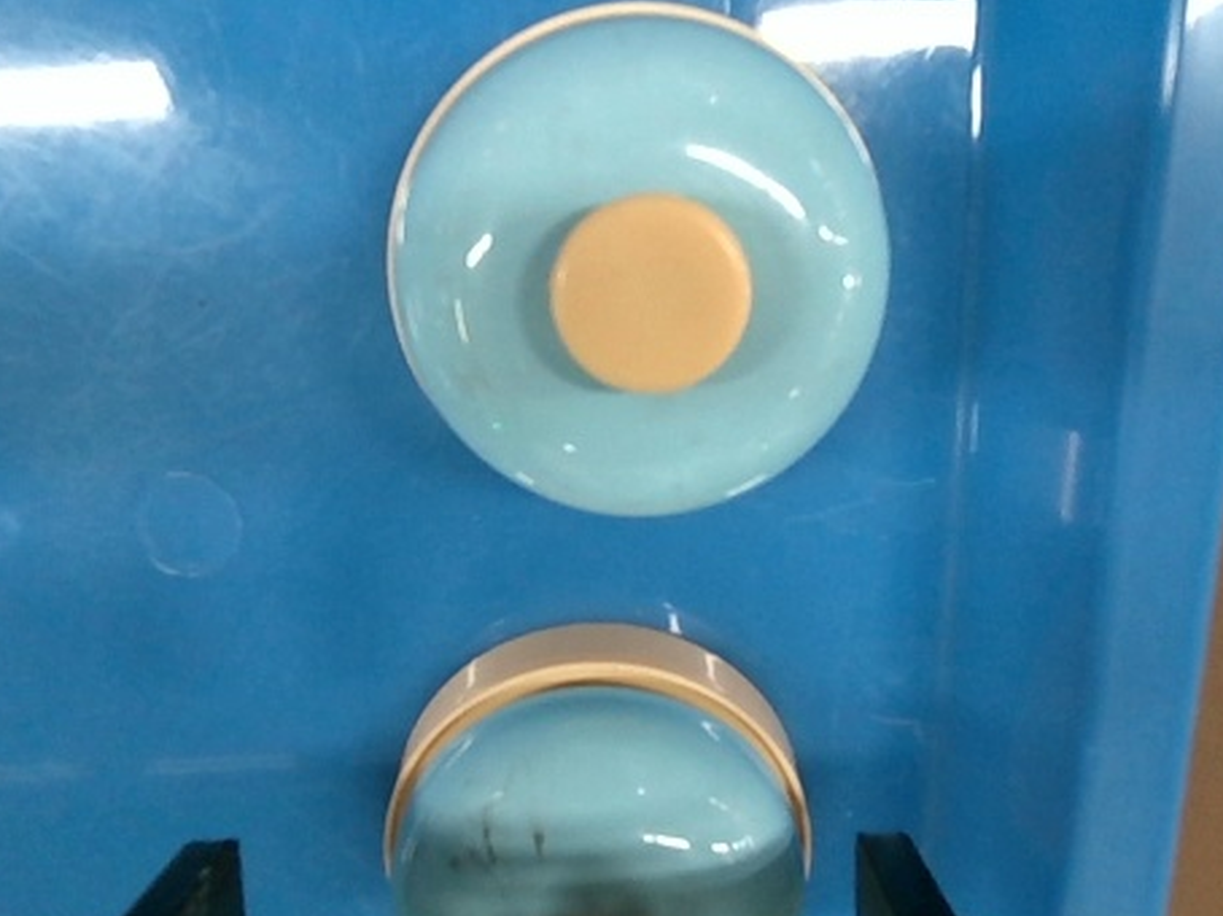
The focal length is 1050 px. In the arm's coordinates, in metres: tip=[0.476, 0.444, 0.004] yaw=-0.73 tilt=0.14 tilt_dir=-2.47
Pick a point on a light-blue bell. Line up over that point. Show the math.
Light-blue bell: at (602, 890)
Where the gripper would land: (549, 855)
Gap right in the image ≈ 0.009 m
Gap up in the image ≈ 0.017 m (measured in the arm's xy plane; from this camera angle, the point appears below the landing spot)
Image right, in the arm's axes = (cos(yaw), sin(yaw)) = (cos(-0.73), sin(-0.73)) = (0.745, -0.667)
Image up, in the arm's axes = (-sin(yaw), cos(yaw)) = (0.667, 0.745)
Move = gap right · image right + gap up · image up = 0.009 · (0.745, -0.667) + 0.017 · (0.667, 0.745) = (0.018, 0.007) m
Target = tip + move = (0.476, 0.444) + (0.018, 0.007) = (0.494, 0.451) m
Distance to move = √(0.018² + 0.007²) = 0.019 m
Lined up already (within 0.02 m)? 0.019 < 0.02, so yes
